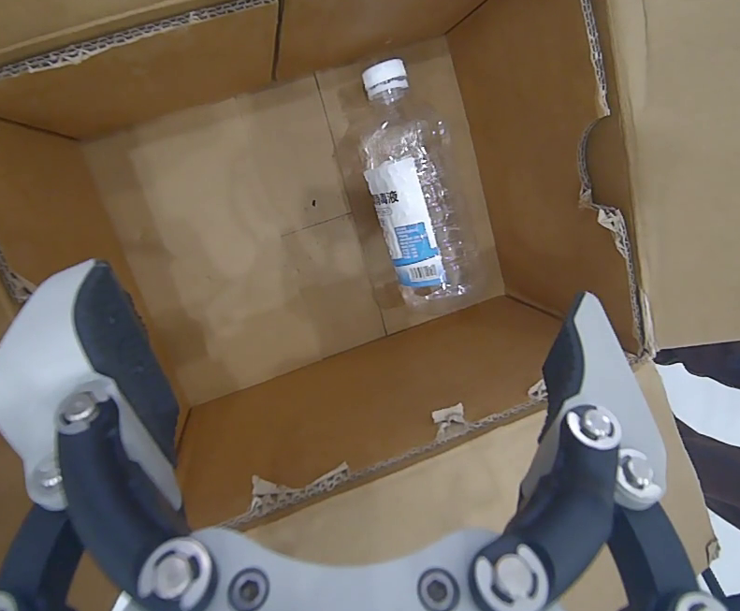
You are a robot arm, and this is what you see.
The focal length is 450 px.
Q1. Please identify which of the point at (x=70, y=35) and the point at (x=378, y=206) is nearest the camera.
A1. the point at (x=70, y=35)

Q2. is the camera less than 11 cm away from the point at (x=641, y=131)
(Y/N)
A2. N

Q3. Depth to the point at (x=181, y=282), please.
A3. roughly 34.1 cm

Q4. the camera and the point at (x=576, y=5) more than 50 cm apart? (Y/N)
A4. N

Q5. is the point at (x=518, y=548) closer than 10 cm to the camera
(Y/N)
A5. Y

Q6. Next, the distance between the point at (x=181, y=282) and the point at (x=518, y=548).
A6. roughly 32.9 cm

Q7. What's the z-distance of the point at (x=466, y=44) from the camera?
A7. roughly 31.9 cm

